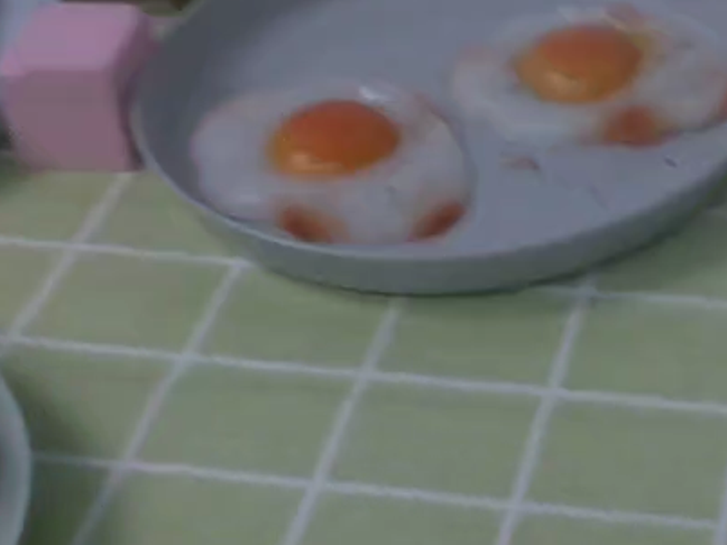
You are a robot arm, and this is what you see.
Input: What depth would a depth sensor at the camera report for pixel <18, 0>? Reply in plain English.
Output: It's 563 mm away.
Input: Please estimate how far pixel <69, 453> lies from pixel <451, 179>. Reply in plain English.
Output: Roughly 133 mm.
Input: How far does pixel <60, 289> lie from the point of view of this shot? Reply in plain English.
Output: It's about 456 mm away.
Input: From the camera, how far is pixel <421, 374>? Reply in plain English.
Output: Roughly 409 mm from the viewpoint.
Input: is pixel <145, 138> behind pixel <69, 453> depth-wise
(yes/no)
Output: Yes
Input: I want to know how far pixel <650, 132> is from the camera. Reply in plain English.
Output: 472 mm from the camera.
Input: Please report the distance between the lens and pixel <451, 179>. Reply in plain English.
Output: 464 mm or so.
